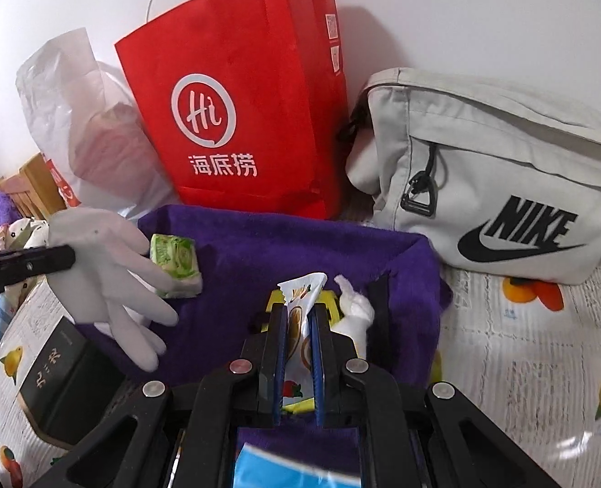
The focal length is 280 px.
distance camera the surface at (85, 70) 0.229 metres
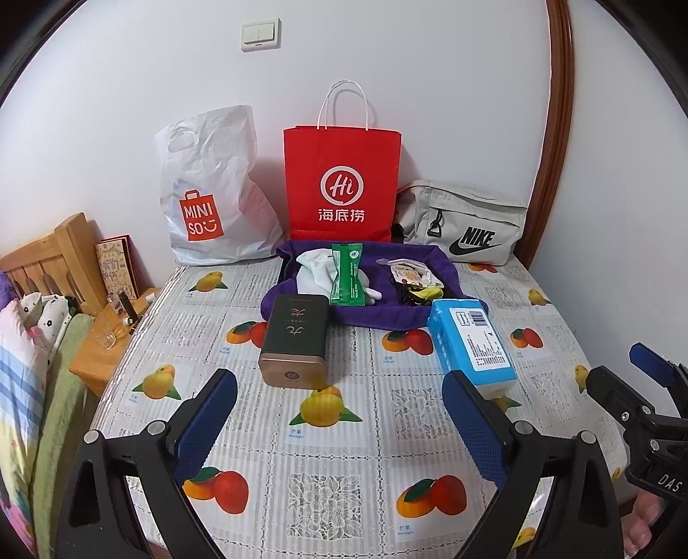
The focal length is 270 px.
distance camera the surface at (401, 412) 0.312 metres
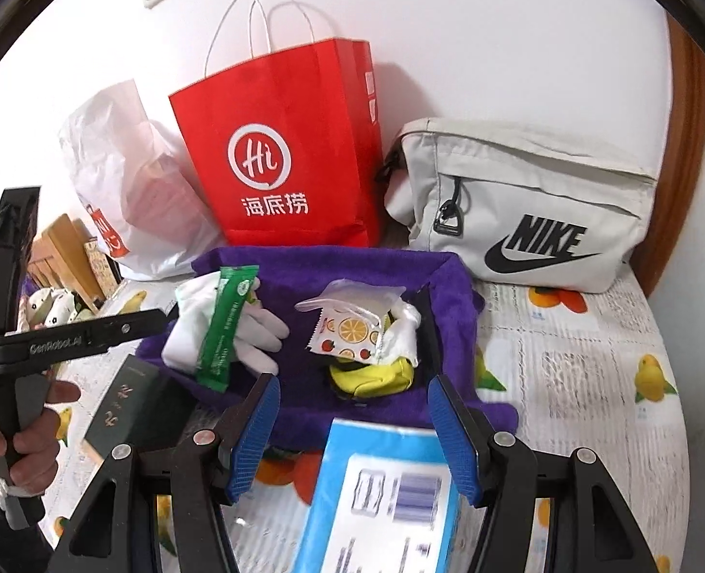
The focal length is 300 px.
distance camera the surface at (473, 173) 0.269 metres
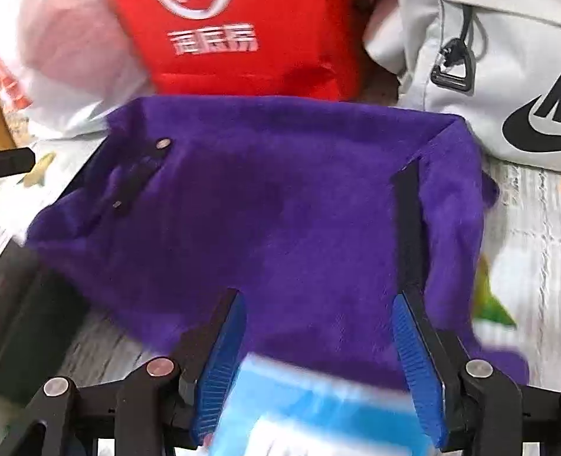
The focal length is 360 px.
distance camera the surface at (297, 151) 0.304 metres
